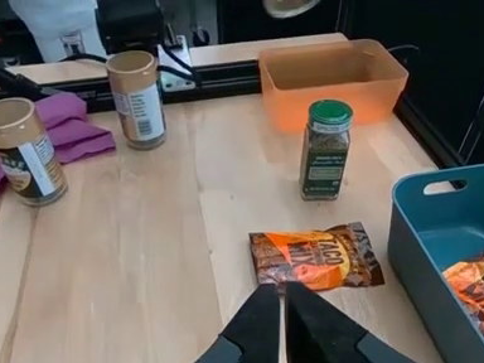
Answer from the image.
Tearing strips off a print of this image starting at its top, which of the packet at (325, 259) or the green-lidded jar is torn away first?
the green-lidded jar
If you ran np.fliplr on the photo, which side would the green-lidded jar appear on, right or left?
left
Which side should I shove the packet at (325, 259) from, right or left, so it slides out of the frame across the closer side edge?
left
